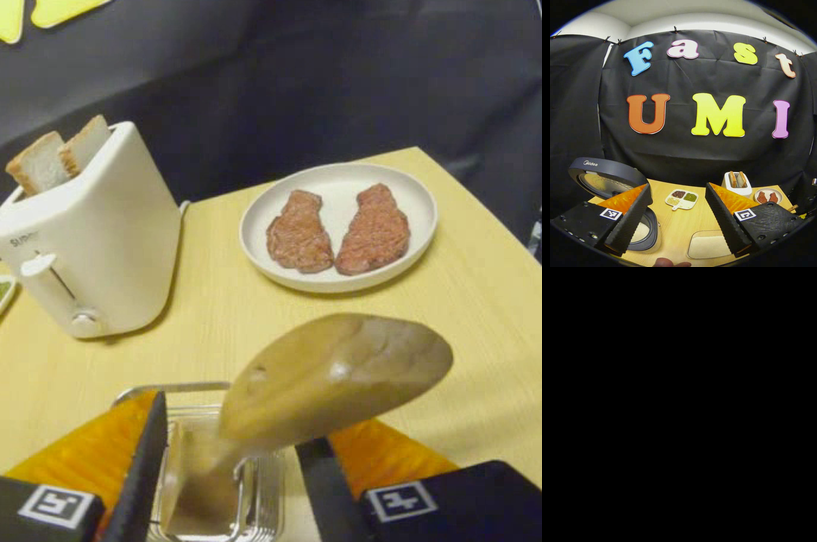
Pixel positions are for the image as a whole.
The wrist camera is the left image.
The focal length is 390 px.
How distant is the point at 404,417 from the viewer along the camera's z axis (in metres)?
0.220

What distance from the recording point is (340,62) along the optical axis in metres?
0.509

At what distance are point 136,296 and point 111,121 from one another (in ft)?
1.228

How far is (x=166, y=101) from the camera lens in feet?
1.687

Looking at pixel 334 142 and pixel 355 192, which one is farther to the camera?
pixel 334 142

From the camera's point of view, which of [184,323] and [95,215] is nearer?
[95,215]

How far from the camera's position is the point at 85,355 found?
332 millimetres

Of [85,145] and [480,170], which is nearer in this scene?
[85,145]

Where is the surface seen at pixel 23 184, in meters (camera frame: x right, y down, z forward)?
(-0.231, -0.090, 0.297)

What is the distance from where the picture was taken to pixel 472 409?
0.209 metres

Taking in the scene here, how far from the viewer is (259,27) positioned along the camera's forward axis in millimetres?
460

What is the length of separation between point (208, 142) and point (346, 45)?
0.288 metres

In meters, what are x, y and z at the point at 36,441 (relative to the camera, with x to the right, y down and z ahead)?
(-0.197, 0.176, 0.257)

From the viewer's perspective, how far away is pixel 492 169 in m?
0.651

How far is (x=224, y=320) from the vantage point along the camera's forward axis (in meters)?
0.329

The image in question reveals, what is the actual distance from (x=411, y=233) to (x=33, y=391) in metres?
0.398

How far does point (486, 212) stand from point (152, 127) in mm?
486
